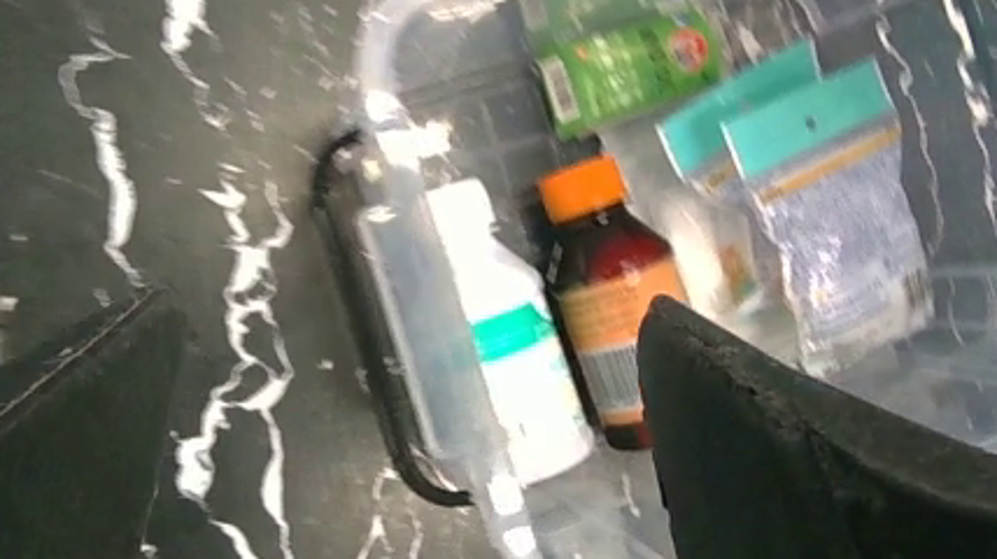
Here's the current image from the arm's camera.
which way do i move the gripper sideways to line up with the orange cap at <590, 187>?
right
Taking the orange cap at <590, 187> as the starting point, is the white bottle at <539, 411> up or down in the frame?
down
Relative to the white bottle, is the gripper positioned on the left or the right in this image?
left
